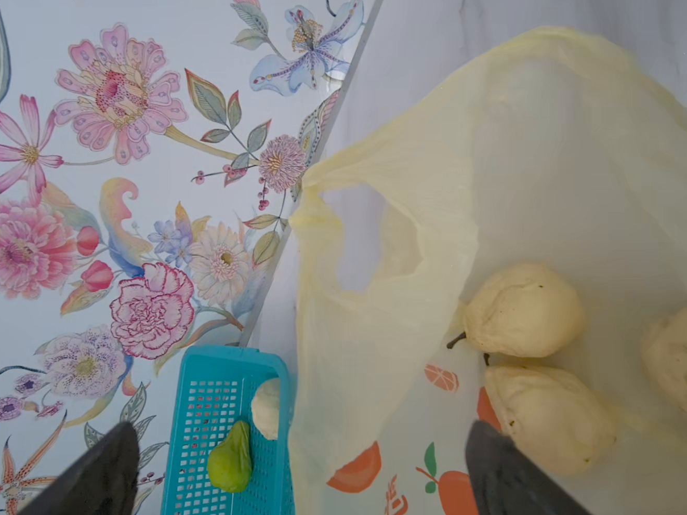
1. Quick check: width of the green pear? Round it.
Approximately 0.06 m.
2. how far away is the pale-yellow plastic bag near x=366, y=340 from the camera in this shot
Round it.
Approximately 0.17 m.
